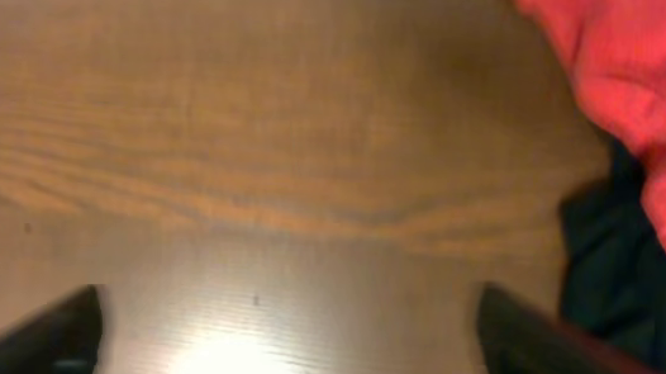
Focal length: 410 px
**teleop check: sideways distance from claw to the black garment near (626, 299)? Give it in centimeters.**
Right by 20.4 centimeters

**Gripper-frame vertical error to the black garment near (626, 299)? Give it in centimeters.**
Down by 10.4 centimeters

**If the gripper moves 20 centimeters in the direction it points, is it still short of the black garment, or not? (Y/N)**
N

